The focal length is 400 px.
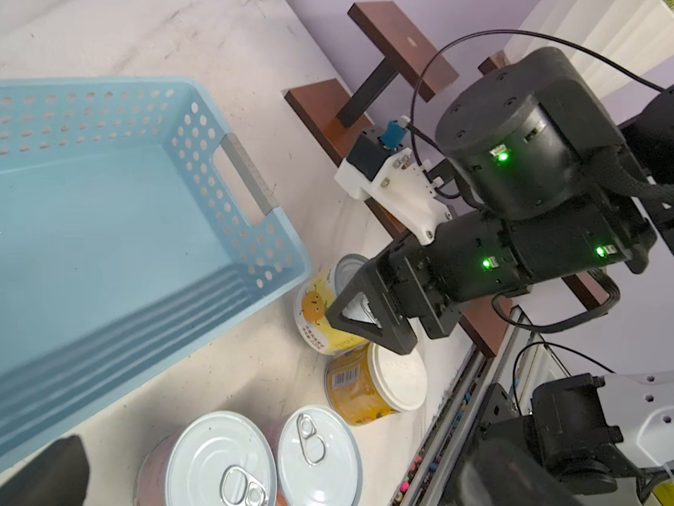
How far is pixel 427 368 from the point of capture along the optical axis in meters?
0.530

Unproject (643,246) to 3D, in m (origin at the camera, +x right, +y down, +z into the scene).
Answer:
(0.167, -0.004, 0.249)

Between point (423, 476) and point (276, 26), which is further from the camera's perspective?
point (276, 26)

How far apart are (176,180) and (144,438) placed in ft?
0.757

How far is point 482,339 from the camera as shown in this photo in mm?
621

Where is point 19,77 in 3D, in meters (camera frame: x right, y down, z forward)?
(-0.297, -0.154, 0.335)

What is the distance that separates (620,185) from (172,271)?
12.66 inches

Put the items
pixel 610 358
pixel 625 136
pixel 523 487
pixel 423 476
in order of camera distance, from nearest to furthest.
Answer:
pixel 523 487 < pixel 625 136 < pixel 423 476 < pixel 610 358

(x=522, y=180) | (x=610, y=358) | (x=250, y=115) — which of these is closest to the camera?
(x=522, y=180)

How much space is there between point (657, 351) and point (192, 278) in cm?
73.0

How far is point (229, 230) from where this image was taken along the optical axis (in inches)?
15.22

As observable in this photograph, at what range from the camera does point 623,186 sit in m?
0.222

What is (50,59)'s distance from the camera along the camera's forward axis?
0.364 metres

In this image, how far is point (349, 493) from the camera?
0.304m

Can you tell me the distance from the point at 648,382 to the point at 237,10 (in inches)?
27.31

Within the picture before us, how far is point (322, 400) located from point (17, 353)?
0.849 ft

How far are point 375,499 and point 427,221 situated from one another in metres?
0.250

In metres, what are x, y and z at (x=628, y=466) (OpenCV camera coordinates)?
(0.246, 0.170, 0.393)

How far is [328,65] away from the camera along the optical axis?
75.7 centimetres

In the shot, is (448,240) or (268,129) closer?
(448,240)

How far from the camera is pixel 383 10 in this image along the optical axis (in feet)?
1.860

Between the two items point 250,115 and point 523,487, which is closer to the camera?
point 523,487

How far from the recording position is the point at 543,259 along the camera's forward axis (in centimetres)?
26.0
